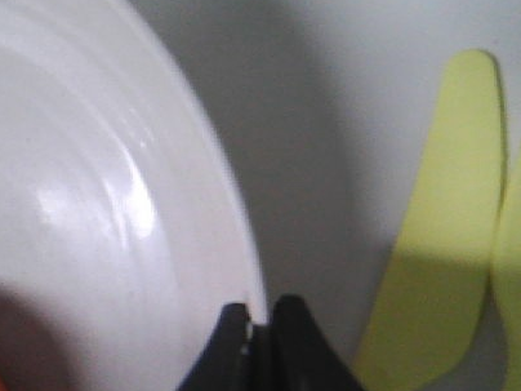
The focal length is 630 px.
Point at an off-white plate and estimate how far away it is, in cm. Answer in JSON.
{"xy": [44, 196], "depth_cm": 14.6}
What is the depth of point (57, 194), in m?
0.14
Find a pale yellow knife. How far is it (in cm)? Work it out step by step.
Pixel: (422, 325)
Opposite edges: (404, 222), (491, 248)
Size in the image = √((491 - 404)² + (248 - 222)²) = 91 px
Physical size ≈ 2.0 cm
Distance from the camera = focal length × physical size / size in the image = 630 × 2.0 / 91 = 13.8 cm
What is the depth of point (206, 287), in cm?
12.7
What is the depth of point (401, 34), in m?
0.17
